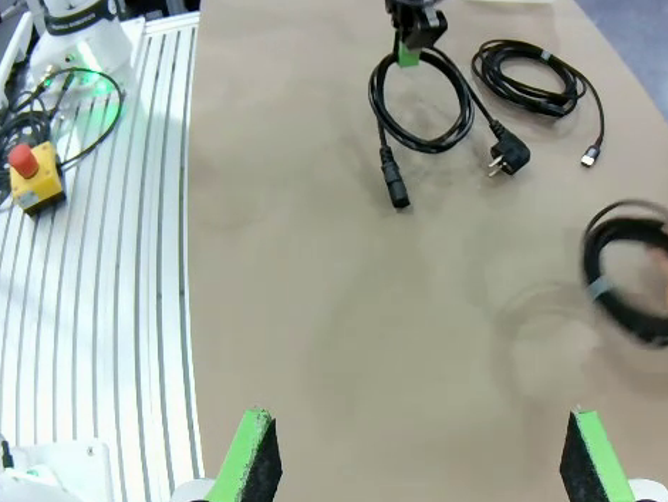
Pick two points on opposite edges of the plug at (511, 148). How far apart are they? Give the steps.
Actual span ≈ 3.7 cm
Edges: (492, 148), (528, 148)
Span in pixels = 528 - 492 = 36 px
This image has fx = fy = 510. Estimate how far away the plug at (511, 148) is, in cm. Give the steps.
Distance = focal length × actual span / span in pixels = 510 × 3.7 / 36 = 52.4 cm
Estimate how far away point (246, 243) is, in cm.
45.7
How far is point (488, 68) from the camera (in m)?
0.582
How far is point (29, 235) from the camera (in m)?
0.604
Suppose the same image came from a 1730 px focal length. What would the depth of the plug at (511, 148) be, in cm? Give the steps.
Distance = focal length × actual span / span in pixels = 1730 × 3.7 / 36 = 177.8 cm
